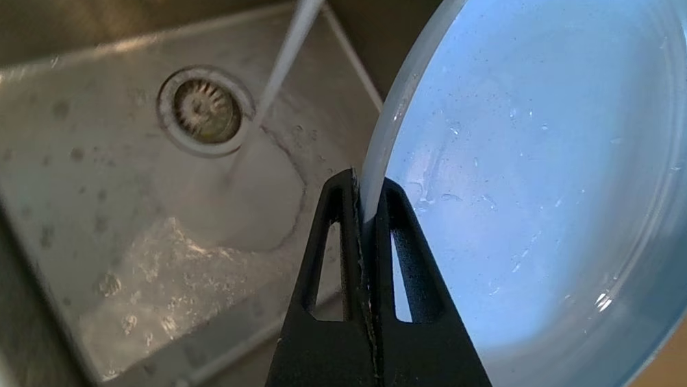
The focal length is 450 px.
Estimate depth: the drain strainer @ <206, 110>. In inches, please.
Approx. 22 inches
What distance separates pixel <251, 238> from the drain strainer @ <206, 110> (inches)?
Approx. 7 inches
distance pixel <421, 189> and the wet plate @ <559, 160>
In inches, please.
Approx. 3 inches
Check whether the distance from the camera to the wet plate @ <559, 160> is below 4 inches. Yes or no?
No
